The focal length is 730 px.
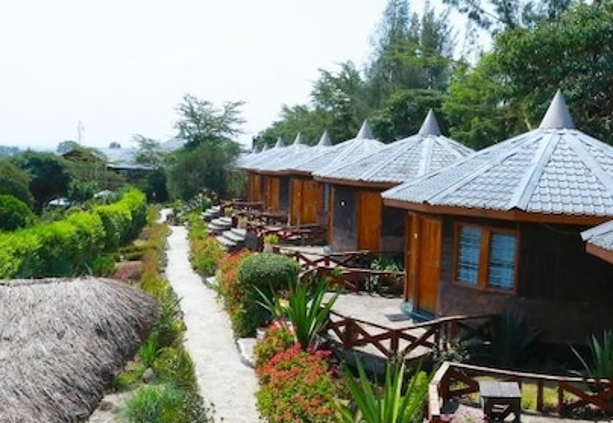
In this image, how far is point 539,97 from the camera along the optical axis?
24.0m

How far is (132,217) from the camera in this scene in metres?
37.6

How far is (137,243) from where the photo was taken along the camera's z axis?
35875 mm

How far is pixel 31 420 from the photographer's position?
8081 mm

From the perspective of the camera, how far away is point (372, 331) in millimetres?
14054

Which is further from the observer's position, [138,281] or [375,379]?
[138,281]

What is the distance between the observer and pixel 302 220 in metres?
30.7

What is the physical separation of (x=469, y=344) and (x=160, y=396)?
228 inches

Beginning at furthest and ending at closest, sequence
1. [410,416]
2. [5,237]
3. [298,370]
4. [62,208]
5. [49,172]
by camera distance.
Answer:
1. [49,172]
2. [62,208]
3. [5,237]
4. [298,370]
5. [410,416]

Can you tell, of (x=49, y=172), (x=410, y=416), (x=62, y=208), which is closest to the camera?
(x=410, y=416)

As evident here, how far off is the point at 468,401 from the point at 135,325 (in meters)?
5.07

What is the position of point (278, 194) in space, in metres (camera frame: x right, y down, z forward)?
(-1.38, -0.83, 36.70)

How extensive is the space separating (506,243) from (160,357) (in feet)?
22.8

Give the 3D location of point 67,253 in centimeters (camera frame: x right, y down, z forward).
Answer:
(-724, 129, 2285)

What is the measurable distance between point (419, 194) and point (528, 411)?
212 inches

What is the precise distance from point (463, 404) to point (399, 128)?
34083 mm

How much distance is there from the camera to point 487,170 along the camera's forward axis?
47.1 ft

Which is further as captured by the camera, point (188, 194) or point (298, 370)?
point (188, 194)

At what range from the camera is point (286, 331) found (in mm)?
13263

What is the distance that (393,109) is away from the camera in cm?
4374

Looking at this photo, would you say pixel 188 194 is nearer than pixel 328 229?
No

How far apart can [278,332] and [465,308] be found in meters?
3.65

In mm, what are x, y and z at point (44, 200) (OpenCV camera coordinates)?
(-20787, -847, 60016)
